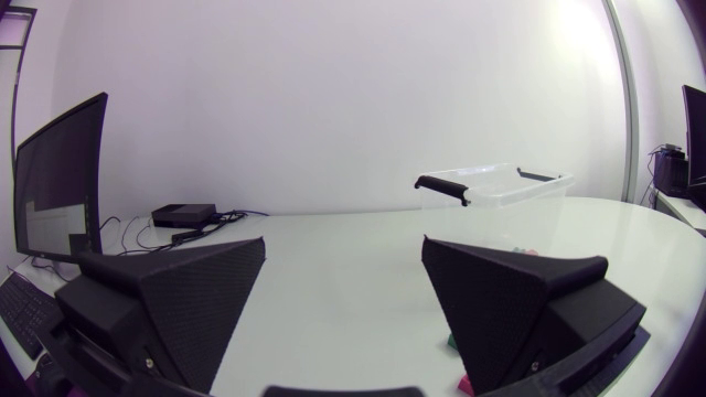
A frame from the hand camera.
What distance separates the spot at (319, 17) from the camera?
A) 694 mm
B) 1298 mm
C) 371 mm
A
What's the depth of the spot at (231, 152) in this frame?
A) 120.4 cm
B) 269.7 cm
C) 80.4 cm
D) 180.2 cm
C
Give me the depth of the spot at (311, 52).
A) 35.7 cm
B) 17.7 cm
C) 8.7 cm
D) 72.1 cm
D
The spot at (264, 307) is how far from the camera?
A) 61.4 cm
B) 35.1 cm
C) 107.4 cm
B
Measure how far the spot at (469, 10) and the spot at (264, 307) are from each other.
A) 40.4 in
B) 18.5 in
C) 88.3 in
A
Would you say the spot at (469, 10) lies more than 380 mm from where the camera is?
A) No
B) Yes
B
